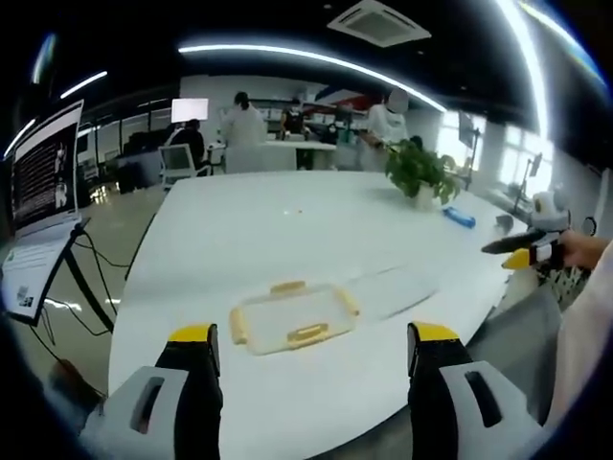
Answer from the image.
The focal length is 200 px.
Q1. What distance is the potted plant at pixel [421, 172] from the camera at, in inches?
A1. roughly 29 in

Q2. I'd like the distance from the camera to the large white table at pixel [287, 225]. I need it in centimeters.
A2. roughly 58 cm

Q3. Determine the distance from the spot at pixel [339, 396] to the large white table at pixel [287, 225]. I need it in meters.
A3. roughly 0.46 m

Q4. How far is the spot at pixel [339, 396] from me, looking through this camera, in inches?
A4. roughly 8 in

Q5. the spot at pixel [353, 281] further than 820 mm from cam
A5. nope

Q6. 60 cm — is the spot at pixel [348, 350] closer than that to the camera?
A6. yep

